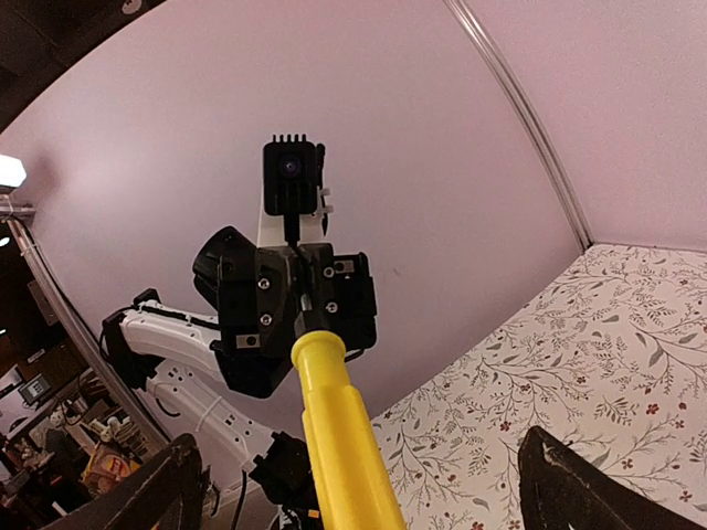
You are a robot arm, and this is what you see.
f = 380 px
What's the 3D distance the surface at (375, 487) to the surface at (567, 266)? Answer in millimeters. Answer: around 884 millimeters
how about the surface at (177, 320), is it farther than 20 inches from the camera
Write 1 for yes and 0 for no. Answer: 0
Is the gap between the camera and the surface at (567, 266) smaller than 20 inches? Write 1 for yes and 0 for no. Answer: 0
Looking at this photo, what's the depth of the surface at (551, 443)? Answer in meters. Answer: around 0.08 meters
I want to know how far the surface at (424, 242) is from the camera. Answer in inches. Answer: around 29 inches
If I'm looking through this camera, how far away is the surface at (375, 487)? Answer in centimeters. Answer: around 8 centimeters
